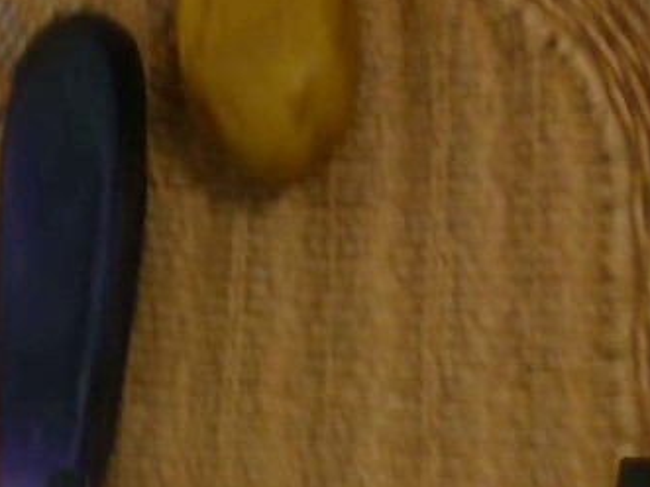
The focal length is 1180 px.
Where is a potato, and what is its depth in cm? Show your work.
Location: (270, 32)
Edge pixels: (177, 39), (358, 39)
Size in the image = 358 − 177 = 181 px
Actual size ≈ 5.0 cm
Depth = focal length × actual size / size in the image = 1180 × 5.0 / 181 = 32.6 cm
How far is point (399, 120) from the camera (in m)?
0.35
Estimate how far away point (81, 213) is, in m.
0.34
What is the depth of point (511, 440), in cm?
31.7
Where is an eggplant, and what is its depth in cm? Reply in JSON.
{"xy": [65, 270], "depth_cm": 33.6}
